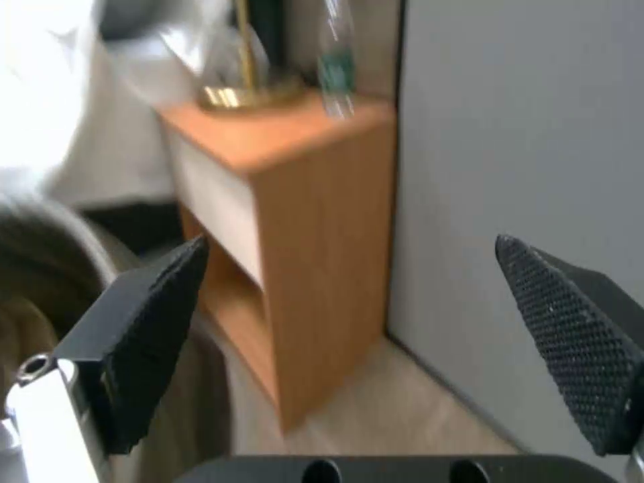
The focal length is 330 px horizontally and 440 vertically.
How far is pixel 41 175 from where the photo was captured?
53.0cm

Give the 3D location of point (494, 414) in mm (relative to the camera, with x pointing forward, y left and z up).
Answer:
(614, -325, -250)

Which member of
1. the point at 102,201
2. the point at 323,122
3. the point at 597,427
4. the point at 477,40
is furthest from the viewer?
the point at 102,201

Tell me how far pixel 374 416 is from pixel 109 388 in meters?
0.674

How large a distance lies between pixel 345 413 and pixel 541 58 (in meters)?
0.569

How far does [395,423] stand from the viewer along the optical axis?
2.169ft

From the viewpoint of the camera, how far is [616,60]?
34.8 cm

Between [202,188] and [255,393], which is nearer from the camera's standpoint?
[202,188]

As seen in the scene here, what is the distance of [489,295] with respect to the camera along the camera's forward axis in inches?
21.83

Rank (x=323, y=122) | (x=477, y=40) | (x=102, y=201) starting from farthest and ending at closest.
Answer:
(x=102, y=201)
(x=323, y=122)
(x=477, y=40)

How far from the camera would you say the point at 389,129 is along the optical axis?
0.596 meters

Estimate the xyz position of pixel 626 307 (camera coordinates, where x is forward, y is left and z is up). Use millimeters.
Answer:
(77, -73, -12)

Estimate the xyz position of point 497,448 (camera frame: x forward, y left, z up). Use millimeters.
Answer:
(615, -332, -299)

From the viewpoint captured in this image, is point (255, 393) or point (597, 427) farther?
point (255, 393)

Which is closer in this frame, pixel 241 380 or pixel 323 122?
pixel 323 122

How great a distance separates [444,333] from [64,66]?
0.756m

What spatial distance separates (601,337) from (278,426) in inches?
26.31

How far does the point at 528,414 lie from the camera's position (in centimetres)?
55.3

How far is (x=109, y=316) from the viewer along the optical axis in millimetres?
77

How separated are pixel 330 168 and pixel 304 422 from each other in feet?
1.311

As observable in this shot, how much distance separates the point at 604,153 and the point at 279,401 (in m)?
0.560

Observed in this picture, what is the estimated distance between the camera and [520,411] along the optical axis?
56.4 centimetres

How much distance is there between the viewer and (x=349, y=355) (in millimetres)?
727
